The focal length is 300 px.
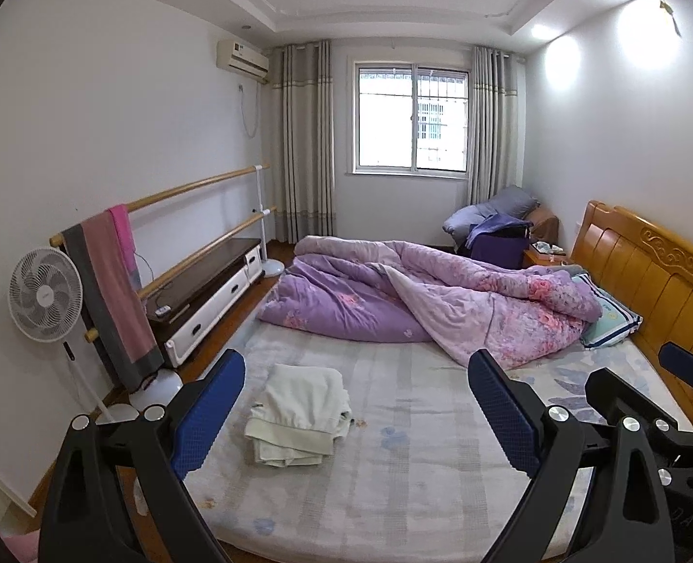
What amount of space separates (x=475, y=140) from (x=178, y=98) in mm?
3038

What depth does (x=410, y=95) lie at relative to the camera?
294.8 centimetres

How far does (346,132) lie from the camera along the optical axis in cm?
317.6

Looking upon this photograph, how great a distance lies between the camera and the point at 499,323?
1145mm

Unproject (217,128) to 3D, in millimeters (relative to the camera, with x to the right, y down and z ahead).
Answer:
(-1241, -1424, 2329)

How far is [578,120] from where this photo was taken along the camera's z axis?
1599 mm

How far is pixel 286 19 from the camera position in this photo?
2.094m

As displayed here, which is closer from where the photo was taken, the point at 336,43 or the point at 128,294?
the point at 128,294

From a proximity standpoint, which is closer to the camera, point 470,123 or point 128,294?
point 128,294

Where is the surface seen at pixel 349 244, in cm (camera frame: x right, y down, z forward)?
(1.7, -22.2, 176.5)

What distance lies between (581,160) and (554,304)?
1.613 metres

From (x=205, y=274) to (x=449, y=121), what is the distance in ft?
10.098

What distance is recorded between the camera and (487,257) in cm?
235.1

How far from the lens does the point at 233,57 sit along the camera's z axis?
2.041 meters

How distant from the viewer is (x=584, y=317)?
3.325 feet

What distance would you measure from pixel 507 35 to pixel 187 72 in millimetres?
3033

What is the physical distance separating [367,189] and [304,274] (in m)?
2.139

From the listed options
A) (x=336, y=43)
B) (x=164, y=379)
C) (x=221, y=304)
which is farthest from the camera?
(x=336, y=43)

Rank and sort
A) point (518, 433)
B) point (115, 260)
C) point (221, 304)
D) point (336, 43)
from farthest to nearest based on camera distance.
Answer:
point (336, 43) → point (221, 304) → point (115, 260) → point (518, 433)

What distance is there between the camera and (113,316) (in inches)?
44.45

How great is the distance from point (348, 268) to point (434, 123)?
2523 mm

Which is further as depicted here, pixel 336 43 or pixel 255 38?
pixel 336 43

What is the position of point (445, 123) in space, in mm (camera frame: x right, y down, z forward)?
(1174, -1876, 3010)
